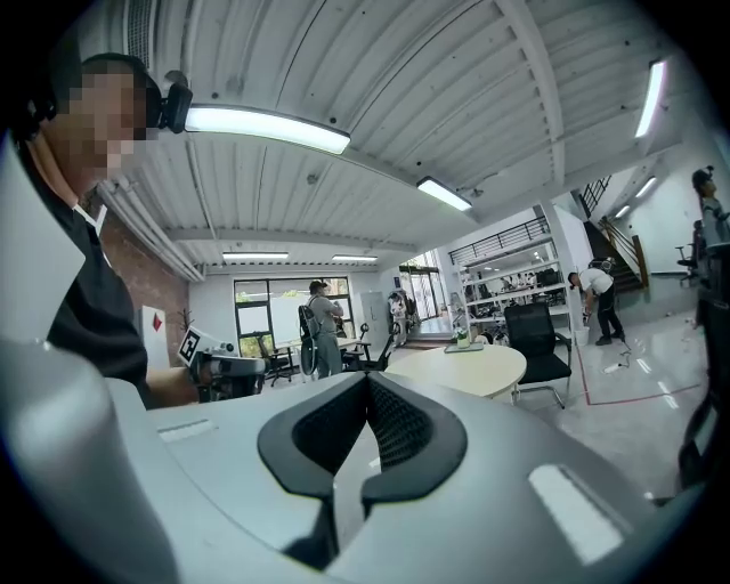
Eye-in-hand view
(1) what depth is the flower seen at (461, 337) at
(Unit: feet)
Solution: Relative to the camera, the flower seen at (461, 337) sits at a depth of 4.6 ft.
(2) Camera distance of the table seen at (468, 370), in feet?
Solution: The table seen at (468, 370) lies at roughly 3.1 ft from the camera.
(3) Report the point-to-point distance between the table seen at (468, 370) and the spot at (330, 192). (Unit: feet)
Solution: The distance separating the table seen at (468, 370) and the spot at (330, 192) is roughly 8.3 ft.
(4) What's the distance between the flower seen at (461, 337) and the spot at (236, 392), in feet?
Solution: The estimated distance from the spot at (236, 392) to the flower seen at (461, 337) is 5.3 ft.
